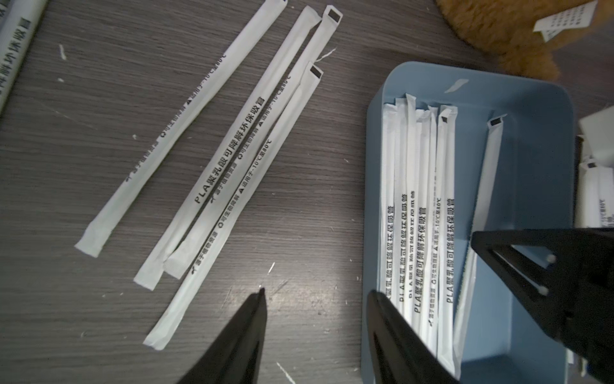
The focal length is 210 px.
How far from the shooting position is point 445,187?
0.200 m

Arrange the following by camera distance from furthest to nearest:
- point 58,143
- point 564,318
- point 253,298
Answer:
point 58,143, point 564,318, point 253,298

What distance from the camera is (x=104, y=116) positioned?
152mm

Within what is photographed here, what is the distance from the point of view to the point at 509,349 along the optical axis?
216 mm

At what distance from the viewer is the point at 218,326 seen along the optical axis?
168 millimetres

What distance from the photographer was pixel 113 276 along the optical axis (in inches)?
6.07

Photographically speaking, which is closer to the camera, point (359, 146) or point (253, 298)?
point (253, 298)

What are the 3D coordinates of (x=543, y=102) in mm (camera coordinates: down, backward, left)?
(-70, -191, -207)

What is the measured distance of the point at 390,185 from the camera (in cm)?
18.6

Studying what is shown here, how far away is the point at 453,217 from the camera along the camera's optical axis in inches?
7.92

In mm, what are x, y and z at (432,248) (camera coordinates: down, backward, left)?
(53, -197, -110)

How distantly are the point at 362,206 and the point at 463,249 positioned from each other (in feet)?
0.361

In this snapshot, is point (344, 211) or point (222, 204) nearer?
point (222, 204)

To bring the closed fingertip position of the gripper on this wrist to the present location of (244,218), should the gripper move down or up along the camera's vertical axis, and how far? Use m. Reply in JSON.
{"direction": "up", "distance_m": 0.026}

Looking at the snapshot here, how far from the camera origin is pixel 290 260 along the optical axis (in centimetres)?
18.0

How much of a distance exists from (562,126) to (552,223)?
80 millimetres

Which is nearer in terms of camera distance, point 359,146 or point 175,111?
point 175,111

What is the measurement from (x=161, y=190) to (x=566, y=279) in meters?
0.267

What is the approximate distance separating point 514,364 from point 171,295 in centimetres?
32.3

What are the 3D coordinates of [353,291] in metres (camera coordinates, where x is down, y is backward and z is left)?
(0.088, -0.192, -0.038)

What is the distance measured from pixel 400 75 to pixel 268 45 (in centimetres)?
10.7

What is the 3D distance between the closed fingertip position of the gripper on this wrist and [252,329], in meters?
0.028

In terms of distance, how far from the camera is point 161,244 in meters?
0.159

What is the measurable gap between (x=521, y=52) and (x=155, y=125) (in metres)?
0.298

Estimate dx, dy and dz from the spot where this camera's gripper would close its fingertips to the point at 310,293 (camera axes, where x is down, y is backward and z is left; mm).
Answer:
(36, -88, 1)

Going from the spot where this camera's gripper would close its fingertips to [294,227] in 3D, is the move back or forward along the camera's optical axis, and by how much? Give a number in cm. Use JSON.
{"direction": "forward", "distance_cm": 8.5}

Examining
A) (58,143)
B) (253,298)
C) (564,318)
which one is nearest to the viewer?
(253,298)
